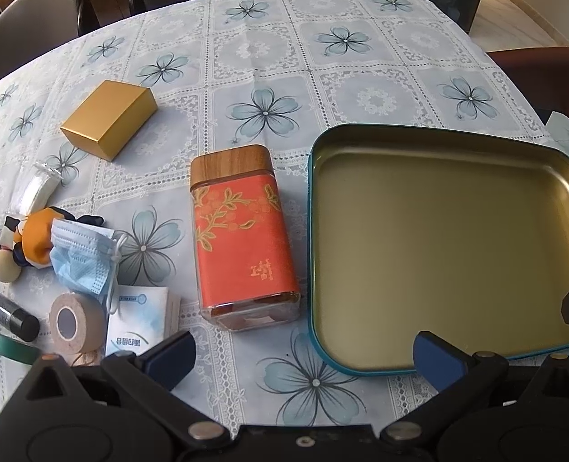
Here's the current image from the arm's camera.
[request] Find the distance between the surface at [90, 301] and the surface at [94, 309]. Tell me briefly.
[reply] The distance is about 0.8 cm.
[request] What is the depth value of the surface at [109, 294]? Tell me briefly.
[reply] It's about 22.2 cm away.
[request] Who is nearer to the camera, the surface at [231, 378] or the surface at [537, 375]? Tell me briefly.
[reply] The surface at [537, 375] is in front.
